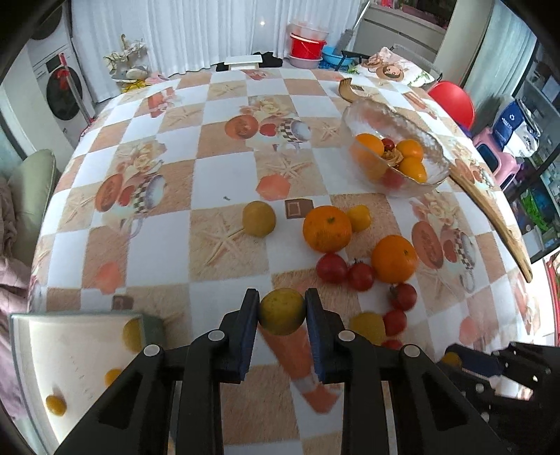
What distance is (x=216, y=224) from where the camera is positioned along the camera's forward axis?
0.576 ft

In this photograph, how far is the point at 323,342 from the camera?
0.252 ft

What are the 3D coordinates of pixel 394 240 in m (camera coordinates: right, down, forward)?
(0.086, 0.001, 0.149)

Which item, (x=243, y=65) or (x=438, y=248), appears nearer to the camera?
(x=438, y=248)

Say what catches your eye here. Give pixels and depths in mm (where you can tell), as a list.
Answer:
- grey tray [21,336]
- yellow-green fruit [282,310]: 109 mm
- glass bowl [361,112]
- curved wooden strip [490,210]

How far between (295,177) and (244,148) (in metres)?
0.07

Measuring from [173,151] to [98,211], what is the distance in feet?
0.36

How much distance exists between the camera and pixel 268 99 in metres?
0.27

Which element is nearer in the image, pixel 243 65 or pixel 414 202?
pixel 414 202

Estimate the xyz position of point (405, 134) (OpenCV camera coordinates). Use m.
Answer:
(0.155, -0.132, 0.215)

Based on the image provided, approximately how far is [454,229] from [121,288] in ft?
1.14

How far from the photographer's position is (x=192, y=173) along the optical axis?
0.20m

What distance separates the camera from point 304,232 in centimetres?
15.7

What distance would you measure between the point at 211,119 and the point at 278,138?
98 millimetres

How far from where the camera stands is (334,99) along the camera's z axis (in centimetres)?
28.2

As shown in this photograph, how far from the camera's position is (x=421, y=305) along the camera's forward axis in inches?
6.13

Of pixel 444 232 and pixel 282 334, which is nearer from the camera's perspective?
pixel 282 334

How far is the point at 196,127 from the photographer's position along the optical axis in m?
0.23
